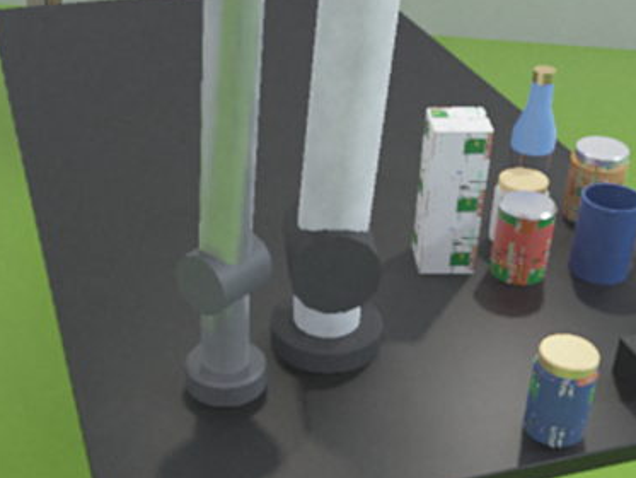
**Question:** The can seen at 522,238: more than 0.62 meters from the lens or not?
**Answer:** Yes

**Question:** Depth order question: does point 515,244 come after point 133,181 going away from the camera?
**Answer:** No

**Question:** Would you say the mug seen at 606,233 sits under 2.9 meters away from the camera?
**Answer:** Yes

**Question:** Out of the jar seen at 594,168 and point 358,31, which one is the farther away?
**Answer:** Between the jar seen at 594,168 and point 358,31, the object deeper in the scene is the jar seen at 594,168.

**Question:** What's the camera depth reading for point 536,472?
**Answer:** Point 536,472 lies at roughly 1.12 meters from the camera.

**Question:** How far does point 560,205 lie from the point of view of this shot?
**Answer:** The distance between the camera and point 560,205 comes out to 1.61 meters.

**Question:** Estimate the distance between the camera and point 370,335.
**Answer:** The image puts point 370,335 at a depth of 1.24 meters.

